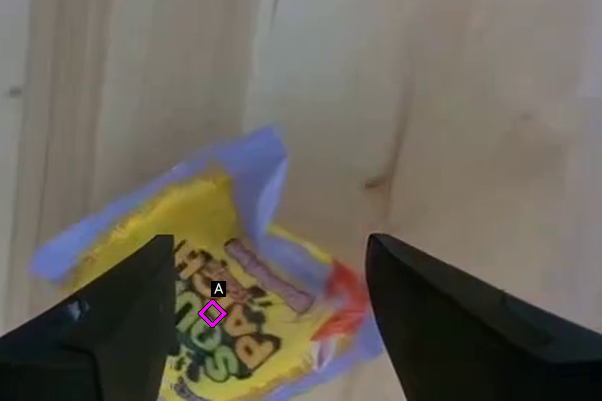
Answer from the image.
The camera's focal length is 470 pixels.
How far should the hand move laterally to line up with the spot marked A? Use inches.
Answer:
0.7 to the left
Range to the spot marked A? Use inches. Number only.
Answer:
4.7
